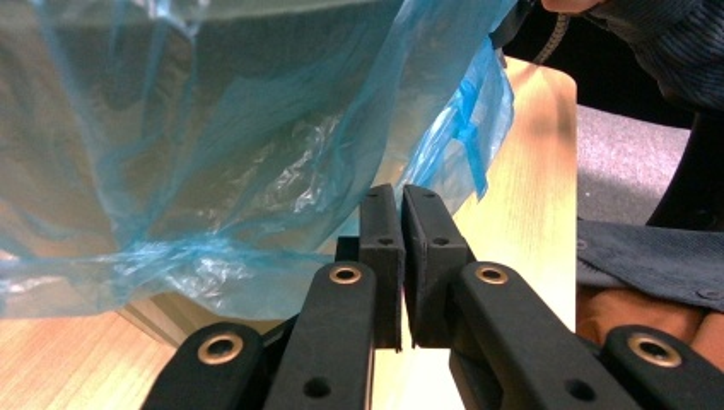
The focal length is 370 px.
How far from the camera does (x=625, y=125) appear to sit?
4.700ft

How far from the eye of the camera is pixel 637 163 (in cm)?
129.3

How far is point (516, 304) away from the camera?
64mm

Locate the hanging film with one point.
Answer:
(214,127)

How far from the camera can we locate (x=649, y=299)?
0.869ft

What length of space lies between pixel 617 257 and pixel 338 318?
1.025 ft

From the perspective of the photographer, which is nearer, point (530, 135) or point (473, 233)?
point (473, 233)

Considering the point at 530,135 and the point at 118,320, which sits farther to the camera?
the point at 530,135

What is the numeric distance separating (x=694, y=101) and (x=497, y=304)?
1.252ft

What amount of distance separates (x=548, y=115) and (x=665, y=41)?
0.111m

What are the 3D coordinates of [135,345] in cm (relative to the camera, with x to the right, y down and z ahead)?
(-12.3, 7.6, 20.0)

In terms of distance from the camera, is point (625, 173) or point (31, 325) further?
point (625, 173)

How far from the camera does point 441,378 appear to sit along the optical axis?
203 mm

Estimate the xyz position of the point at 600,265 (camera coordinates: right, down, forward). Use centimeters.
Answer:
(18.5, 4.7, 28.6)

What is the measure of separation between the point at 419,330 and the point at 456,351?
0.42 inches

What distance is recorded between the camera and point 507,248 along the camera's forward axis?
265 mm

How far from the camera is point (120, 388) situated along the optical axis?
0.186 metres

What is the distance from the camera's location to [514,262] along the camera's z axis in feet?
0.846
